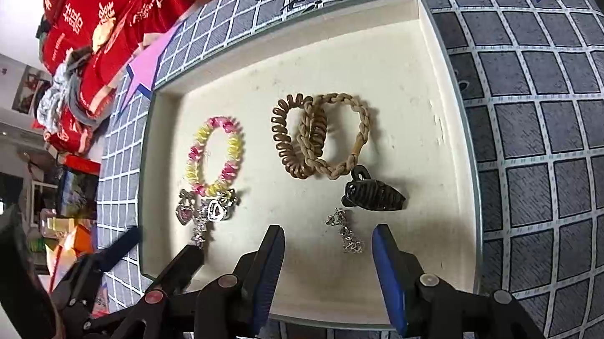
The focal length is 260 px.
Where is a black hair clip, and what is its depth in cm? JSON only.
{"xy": [365, 193], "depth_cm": 13.7}
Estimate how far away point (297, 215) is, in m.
0.17
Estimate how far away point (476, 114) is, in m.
0.14
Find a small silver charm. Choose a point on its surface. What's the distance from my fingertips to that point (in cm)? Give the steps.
Where the fingertips would meet: at (329, 238), depth ~ 12.9 cm
Small silver charm: at (353, 243), depth ~ 15.7 cm
Forward = object depth - fingertip depth = 15.7 - 12.9 = 2.8 cm
Right of the fingertips ~ 1.6 cm
Down from the fingertips ~ 1.1 cm
Distance = sqrt(forward**2 + right**2 + down**2) = sqrt(2.8**2 + 1.6**2 + 1.1**2) = 3.4 cm
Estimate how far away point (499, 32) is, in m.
0.14
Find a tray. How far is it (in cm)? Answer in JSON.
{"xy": [376, 48], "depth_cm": 17.6}
